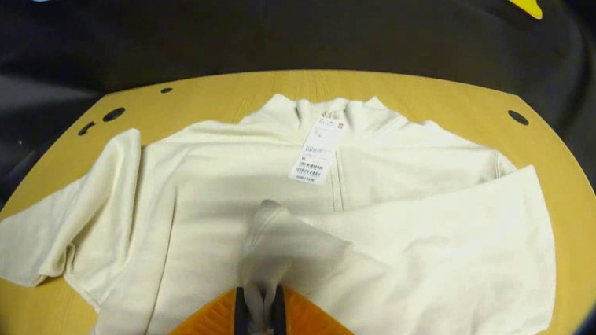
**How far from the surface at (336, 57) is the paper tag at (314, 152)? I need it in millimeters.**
297 mm

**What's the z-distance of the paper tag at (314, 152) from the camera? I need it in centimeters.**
28.5 cm

